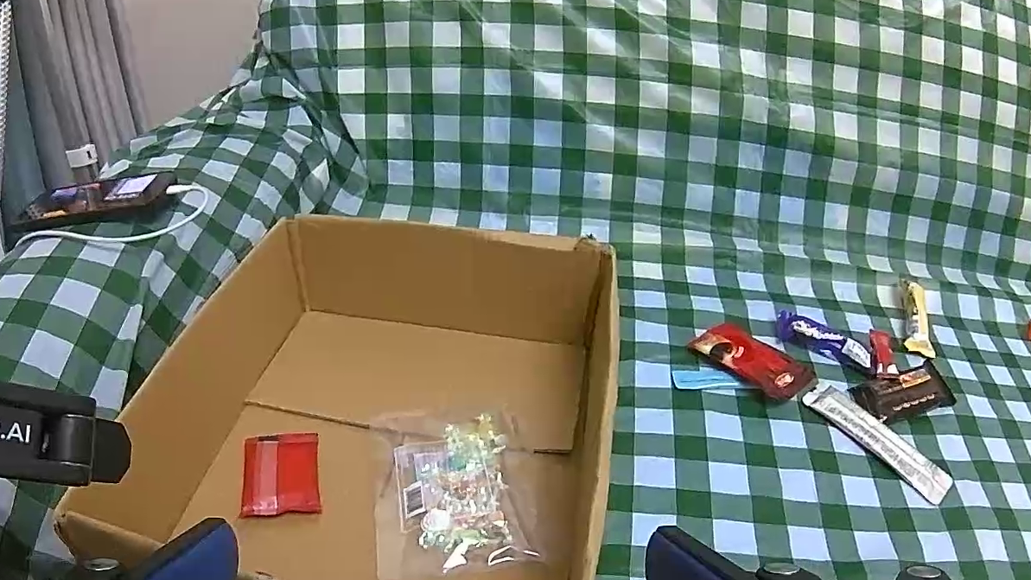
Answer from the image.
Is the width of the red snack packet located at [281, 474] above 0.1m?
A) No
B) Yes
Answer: A
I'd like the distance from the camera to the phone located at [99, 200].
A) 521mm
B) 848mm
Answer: A
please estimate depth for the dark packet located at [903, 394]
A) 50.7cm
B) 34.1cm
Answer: A
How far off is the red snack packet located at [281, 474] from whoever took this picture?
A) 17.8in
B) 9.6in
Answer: A
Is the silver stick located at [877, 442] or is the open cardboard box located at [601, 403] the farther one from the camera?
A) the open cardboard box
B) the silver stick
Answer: B
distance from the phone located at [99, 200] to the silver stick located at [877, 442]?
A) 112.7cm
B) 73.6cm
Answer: B
